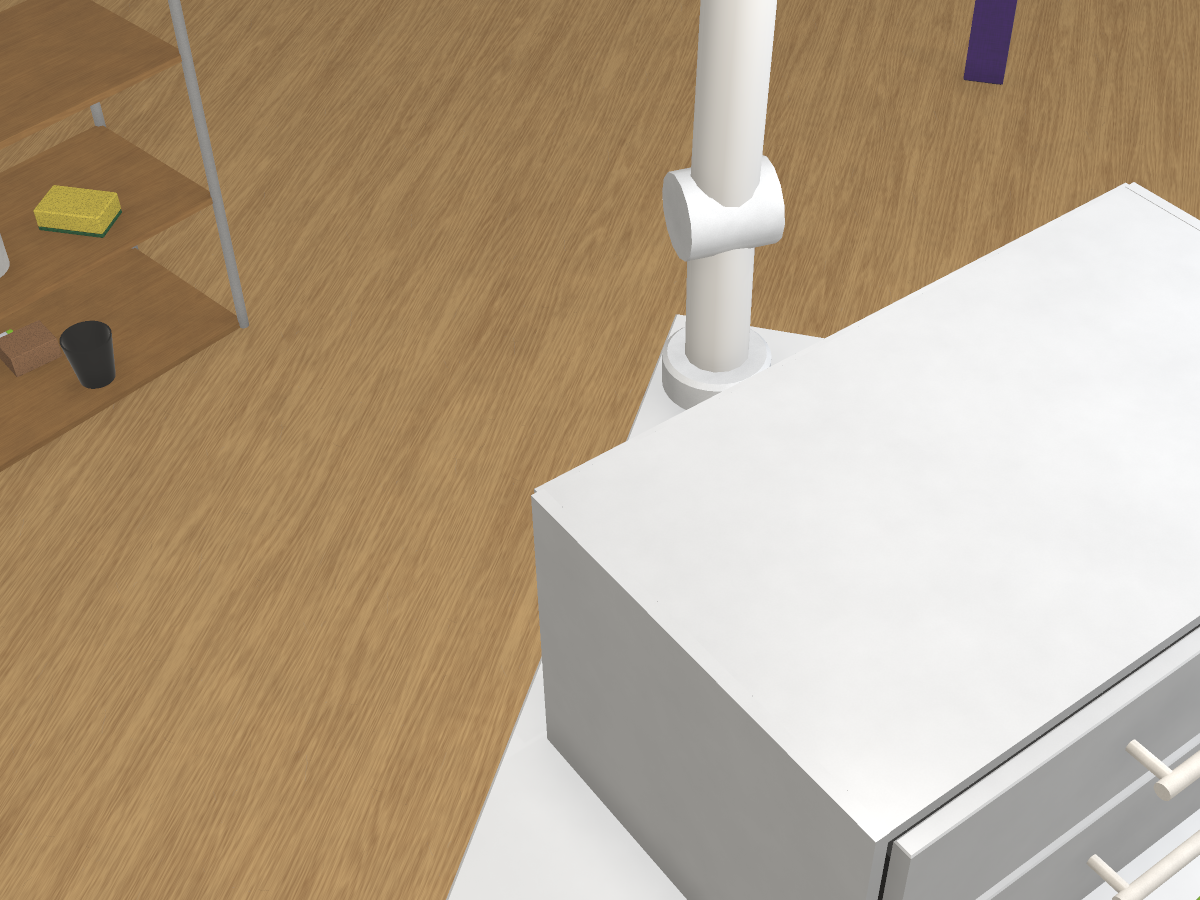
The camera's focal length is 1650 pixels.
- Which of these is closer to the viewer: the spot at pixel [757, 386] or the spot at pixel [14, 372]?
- Closer: the spot at pixel [757, 386]
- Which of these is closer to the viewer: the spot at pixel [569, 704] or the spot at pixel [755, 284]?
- Closer: the spot at pixel [569, 704]
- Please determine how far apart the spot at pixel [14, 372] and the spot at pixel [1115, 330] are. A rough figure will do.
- Around 76 inches, point to point.
